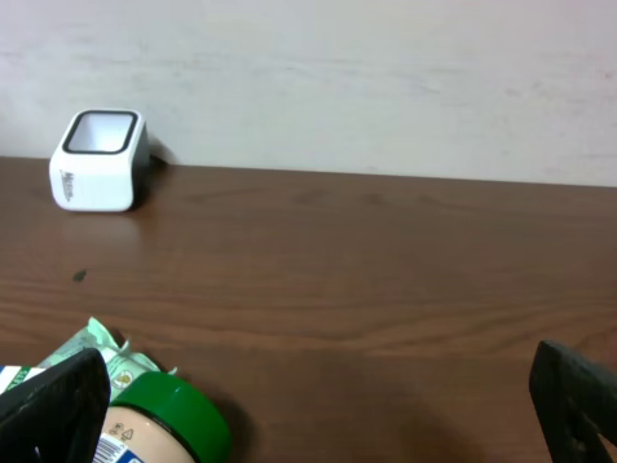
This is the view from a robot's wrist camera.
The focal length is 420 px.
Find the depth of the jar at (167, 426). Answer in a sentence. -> The jar at (167, 426) sits about 19.6 cm away.
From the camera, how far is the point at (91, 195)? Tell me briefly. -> Close to 46.1 cm.
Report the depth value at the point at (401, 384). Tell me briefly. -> Estimated at 29.7 cm.
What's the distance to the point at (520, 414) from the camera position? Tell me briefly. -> Approximately 28.0 cm.
